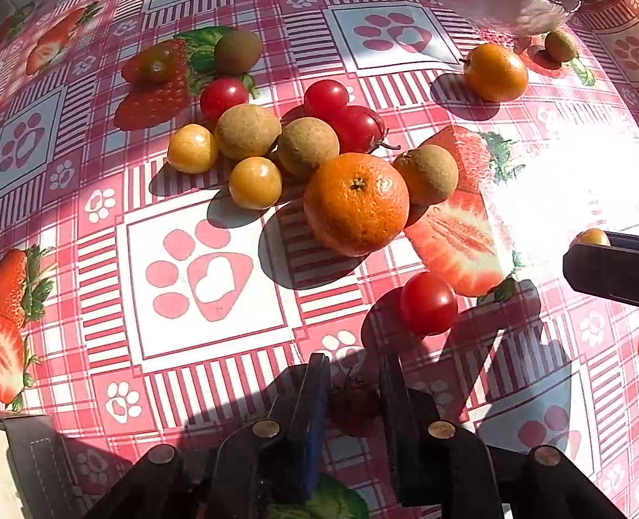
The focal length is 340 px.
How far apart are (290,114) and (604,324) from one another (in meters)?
0.20

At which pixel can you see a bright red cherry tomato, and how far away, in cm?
(429, 302), 11.8 cm

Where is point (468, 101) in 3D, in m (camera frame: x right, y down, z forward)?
(0.080, -0.089, 0.164)

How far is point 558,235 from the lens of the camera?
0.475ft

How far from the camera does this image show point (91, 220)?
145 millimetres

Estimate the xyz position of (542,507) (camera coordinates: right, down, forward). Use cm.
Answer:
(4.3, 4.9, 4.4)

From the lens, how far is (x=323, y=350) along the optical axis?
0.13 m

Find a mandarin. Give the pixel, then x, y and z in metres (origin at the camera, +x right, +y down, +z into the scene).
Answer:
(356, 204), at (0.012, -0.018, 0.114)

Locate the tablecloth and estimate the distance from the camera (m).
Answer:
[206,278], 0.139 m

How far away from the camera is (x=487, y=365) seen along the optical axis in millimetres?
129

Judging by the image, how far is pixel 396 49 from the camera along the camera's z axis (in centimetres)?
17.2

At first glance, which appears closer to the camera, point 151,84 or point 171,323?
point 171,323

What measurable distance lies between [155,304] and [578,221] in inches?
8.42

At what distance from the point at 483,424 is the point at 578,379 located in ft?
0.19

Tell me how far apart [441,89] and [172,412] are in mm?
205

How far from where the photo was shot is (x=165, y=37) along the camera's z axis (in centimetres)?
17.8

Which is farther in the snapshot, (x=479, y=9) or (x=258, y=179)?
(x=479, y=9)

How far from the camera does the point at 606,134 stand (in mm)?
164

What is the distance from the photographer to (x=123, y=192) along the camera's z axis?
14.9 centimetres

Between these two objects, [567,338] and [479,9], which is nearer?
[567,338]

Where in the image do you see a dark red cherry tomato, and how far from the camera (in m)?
(354, 405), 0.116 m

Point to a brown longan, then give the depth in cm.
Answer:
(425, 174), 12.7 cm
